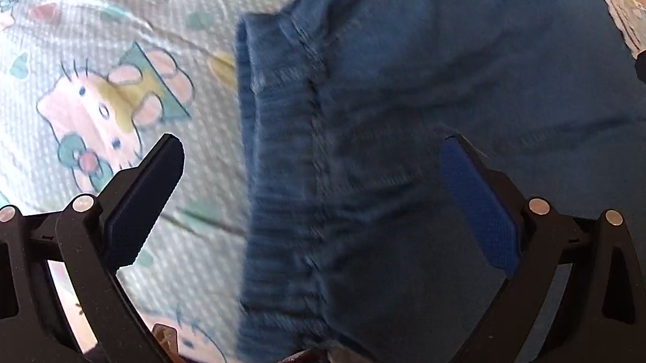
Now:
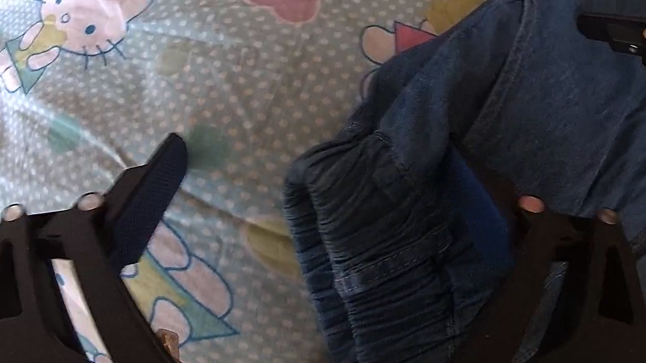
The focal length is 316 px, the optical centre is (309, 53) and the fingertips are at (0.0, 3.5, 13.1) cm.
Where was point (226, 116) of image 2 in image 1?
[215, 8]
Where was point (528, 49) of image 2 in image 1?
out of view
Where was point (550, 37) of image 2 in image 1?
out of view
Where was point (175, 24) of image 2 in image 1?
out of view
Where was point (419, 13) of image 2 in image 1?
out of view
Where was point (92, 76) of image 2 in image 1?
out of view
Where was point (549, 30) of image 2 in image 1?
out of view
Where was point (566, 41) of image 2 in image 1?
out of view
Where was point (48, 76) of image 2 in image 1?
out of view
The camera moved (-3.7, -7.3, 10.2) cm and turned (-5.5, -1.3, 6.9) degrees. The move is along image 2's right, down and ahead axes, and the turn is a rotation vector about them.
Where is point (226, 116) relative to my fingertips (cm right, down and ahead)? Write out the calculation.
Same point in image 1: (215, 8)
Lens distortion: small
With the camera's turn undone = (215, 8) rotated by (5.5, 1.3, -6.9) degrees = (215, -12)
Parallax in y = -12 - 116 = -128 px
Pixels from centre = -12 - 53 = -65 px
Depth = (focal length · move down - pixels from centre · move ahead) / parallax = (316 · (-7.3) - (-65) · 10.2) / (-128) = (-2306.8 - (-663)) / (-128) = -1643.8 / (-128) = 12.8 cm
Right of the camera ≈ -3.5 cm
Down from the camera ≈ 2.7 cm
Offset = (right, down, depth) - fingertips = (-3.5, 2.7, 12.8) - (0.0, 3.5, 13.1) = (-3.5, -0.8, -0.3) cm
If I closed now, would that point be between the fingertips? maybe
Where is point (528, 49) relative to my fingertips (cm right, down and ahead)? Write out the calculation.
Same point in image 1: out of view, so can't triangulate
Depth ≈ 11.2 cm
Right of the camera ≈ 9.4 cm
Down from the camera ≈ -0.1 cm
Offset = (right, down, depth) - fingertips = (9.4, -0.1, 11.2) - (0.0, 3.5, 13.1) = (9.4, -3.6, -1.9) cm
If I closed now, would that point be between the fingertips? no
